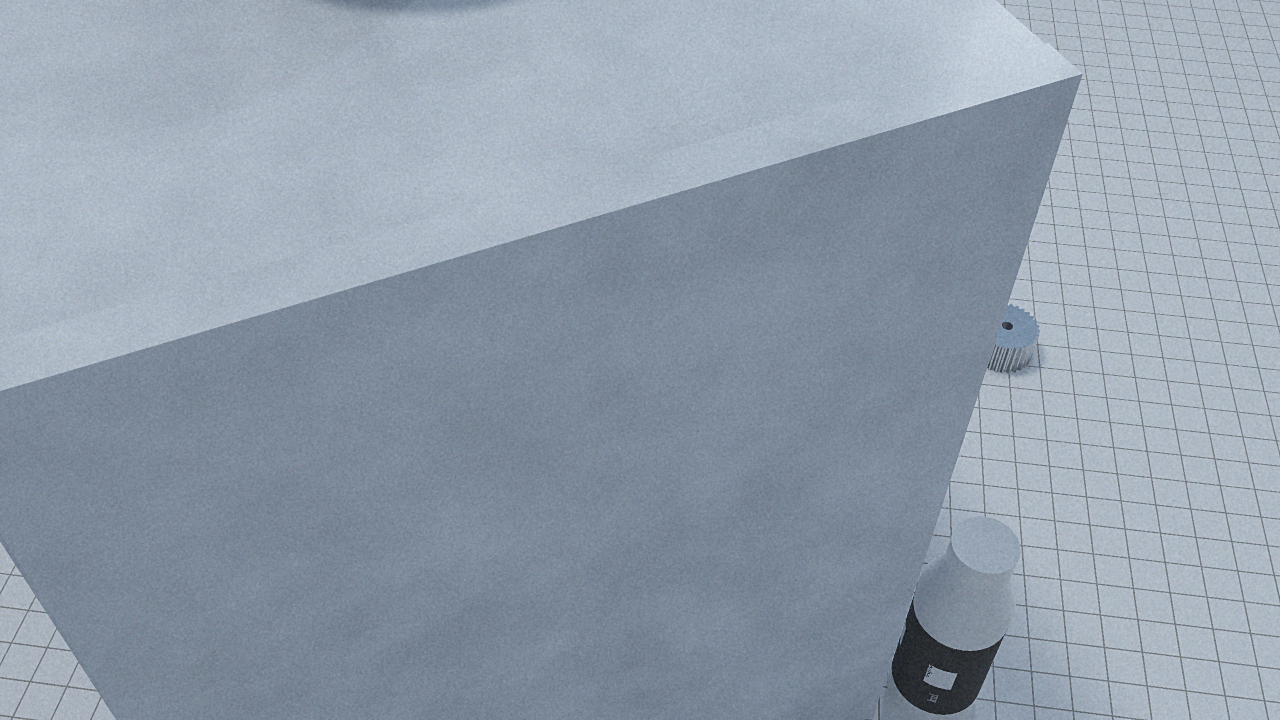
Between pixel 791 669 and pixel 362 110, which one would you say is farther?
pixel 791 669

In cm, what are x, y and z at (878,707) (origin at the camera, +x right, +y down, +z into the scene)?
(12.2, 17.7, 65.1)

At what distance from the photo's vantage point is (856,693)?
2.020ft

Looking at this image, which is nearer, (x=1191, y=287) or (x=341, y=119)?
(x=341, y=119)

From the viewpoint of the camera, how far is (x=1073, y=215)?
0.902m

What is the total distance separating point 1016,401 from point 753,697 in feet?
1.026

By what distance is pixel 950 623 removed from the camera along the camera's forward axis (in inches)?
22.65

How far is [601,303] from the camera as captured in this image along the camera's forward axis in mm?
337

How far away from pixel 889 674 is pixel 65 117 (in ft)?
1.573

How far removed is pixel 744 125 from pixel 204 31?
0.517ft

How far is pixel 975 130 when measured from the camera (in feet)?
1.157

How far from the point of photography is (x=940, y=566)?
0.577m

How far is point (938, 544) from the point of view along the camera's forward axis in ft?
2.353

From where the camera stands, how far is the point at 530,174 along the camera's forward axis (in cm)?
32.5

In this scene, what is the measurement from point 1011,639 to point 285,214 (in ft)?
1.633

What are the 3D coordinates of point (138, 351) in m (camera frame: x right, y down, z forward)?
(-0.111, -0.002, 0.283)

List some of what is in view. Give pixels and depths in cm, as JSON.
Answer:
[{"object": "bottle", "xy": [956, 622], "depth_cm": 57.4}]

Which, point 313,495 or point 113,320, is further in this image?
point 313,495
